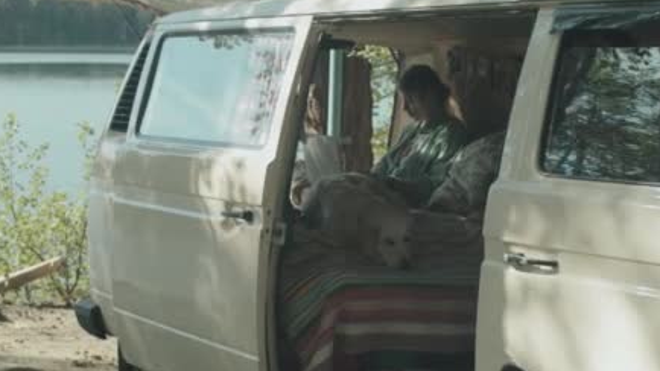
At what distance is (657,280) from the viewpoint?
3917mm

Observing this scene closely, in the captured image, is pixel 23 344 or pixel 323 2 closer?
pixel 323 2

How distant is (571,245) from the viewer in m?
4.17

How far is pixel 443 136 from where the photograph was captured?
6986 mm

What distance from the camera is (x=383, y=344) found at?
585cm

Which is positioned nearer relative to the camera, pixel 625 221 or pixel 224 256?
pixel 625 221

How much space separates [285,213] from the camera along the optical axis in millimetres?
5781

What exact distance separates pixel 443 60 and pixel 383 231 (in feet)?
4.60

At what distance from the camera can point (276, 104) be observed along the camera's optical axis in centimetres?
577

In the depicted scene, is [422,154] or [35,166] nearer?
[422,154]

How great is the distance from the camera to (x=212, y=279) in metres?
5.99

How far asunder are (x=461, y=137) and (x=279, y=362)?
5.49 ft

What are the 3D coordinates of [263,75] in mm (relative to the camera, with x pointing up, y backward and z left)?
(439, -5963, 263)

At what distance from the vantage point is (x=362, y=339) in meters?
5.83

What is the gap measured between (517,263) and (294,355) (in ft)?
5.58

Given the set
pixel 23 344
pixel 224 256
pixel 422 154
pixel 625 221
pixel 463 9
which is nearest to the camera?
pixel 625 221

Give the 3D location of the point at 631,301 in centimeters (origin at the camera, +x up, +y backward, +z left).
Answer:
(-31, -397, -80)

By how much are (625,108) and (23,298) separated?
10.9 meters

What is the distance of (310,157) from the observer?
6.73m

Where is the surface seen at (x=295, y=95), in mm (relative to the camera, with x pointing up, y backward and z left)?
(344, -5690, 130)

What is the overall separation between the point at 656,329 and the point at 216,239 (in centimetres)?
243

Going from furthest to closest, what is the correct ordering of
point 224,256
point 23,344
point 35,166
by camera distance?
point 35,166 → point 23,344 → point 224,256

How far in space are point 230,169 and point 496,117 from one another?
1.57 m
